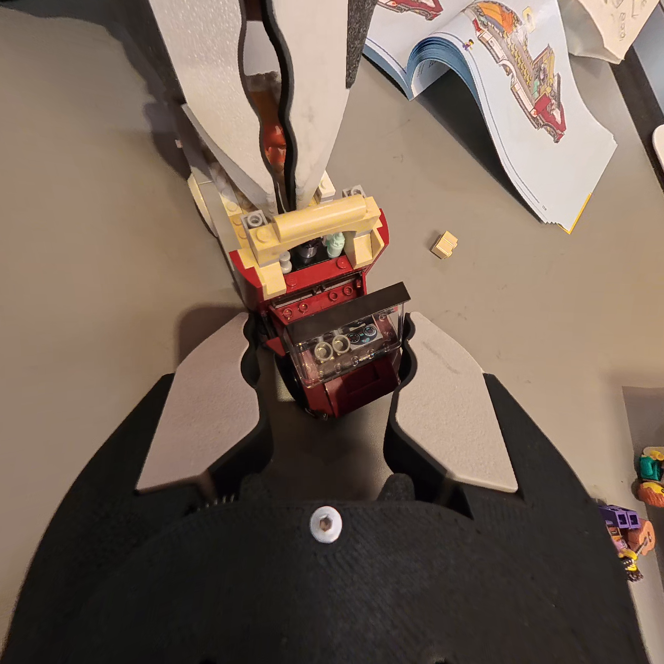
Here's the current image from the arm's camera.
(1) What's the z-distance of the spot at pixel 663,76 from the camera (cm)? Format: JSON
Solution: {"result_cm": 29.4}
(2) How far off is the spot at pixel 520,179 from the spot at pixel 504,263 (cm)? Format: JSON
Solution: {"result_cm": 6.9}
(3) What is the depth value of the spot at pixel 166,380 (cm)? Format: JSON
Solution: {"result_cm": 8.6}
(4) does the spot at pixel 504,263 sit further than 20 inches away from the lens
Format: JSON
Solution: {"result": false}
